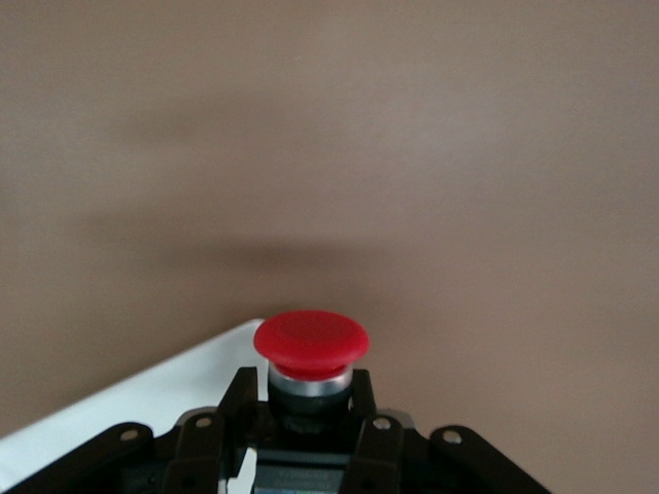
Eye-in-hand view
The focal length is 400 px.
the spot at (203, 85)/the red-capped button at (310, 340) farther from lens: spot at (203, 85)
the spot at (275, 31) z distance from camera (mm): 397
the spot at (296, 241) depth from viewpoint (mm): 428
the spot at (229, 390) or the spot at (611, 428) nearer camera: spot at (229, 390)
